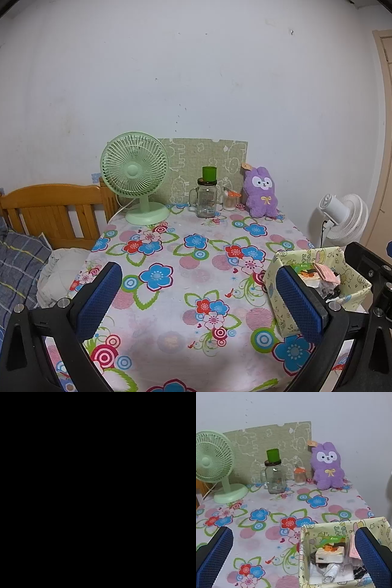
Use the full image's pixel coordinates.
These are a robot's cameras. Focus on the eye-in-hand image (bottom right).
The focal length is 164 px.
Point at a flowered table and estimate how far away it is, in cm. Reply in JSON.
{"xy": [265, 530], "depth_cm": 49.2}
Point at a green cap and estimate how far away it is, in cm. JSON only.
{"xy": [273, 455], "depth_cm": 65.0}
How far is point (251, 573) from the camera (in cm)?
34.3
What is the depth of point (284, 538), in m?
0.449
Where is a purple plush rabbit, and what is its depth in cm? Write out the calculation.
Position in the image: (327, 466)
Opposite edges: (312, 468), (340, 464)
Apparent span = √((340 - 312)² + (468 - 464)²) = 28 px
Physical span ≈ 12.6 cm
Depth = focal length · physical span / apparent span = 164 · 12.6 / 28 = 73.8 cm
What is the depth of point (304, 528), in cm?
33.5
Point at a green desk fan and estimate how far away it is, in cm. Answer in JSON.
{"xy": [209, 464], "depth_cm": 55.1}
